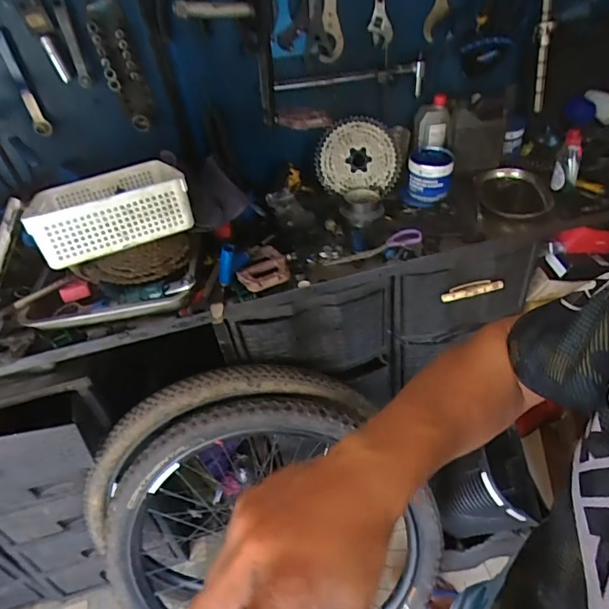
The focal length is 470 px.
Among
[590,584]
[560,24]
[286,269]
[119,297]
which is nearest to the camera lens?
[590,584]

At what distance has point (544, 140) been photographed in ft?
3.83

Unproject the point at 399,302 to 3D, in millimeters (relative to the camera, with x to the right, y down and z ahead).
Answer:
(204, -5, 991)

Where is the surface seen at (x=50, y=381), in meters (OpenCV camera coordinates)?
(-0.495, 0.149, 0.959)

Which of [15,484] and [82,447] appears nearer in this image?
[82,447]

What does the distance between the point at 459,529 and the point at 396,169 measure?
34.79 inches

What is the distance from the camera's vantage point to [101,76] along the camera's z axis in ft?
3.01

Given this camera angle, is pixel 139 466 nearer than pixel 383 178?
Yes

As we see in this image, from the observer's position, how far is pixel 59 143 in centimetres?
98.2

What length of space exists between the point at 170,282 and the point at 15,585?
996 mm

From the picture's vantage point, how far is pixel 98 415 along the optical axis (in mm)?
990

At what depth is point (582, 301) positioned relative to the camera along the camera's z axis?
33.3cm

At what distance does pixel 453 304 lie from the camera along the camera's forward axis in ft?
3.43

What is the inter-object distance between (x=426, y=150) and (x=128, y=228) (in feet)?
2.34

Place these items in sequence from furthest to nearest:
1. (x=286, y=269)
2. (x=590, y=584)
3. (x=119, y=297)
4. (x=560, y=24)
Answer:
1. (x=560, y=24)
2. (x=286, y=269)
3. (x=119, y=297)
4. (x=590, y=584)

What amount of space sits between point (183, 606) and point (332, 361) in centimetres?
69.0

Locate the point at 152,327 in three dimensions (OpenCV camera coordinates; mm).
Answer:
(-274, 41, 871)

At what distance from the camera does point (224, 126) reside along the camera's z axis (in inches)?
41.19

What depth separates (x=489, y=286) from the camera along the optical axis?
995mm

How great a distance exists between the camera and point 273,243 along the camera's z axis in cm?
96.6

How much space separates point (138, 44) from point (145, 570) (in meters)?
1.16

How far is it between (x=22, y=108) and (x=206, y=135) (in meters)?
0.36

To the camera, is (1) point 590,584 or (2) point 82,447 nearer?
(1) point 590,584
